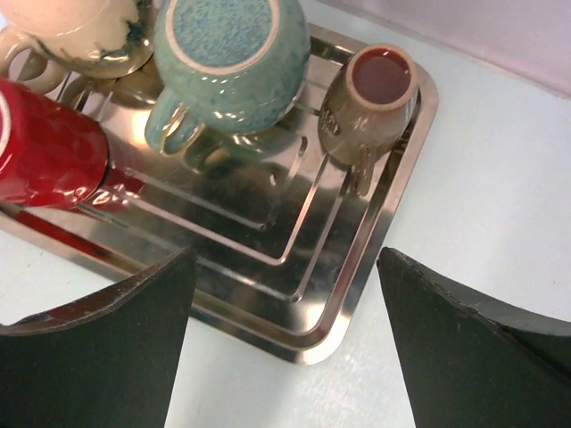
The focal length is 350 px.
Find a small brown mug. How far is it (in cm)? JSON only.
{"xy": [368, 99], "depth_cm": 20.1}
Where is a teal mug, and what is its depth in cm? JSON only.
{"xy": [227, 53], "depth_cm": 21.2}
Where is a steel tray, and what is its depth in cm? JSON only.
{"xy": [321, 336], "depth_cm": 27.0}
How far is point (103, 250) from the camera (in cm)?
29.1
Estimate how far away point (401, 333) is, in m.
0.120
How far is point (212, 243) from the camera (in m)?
0.288
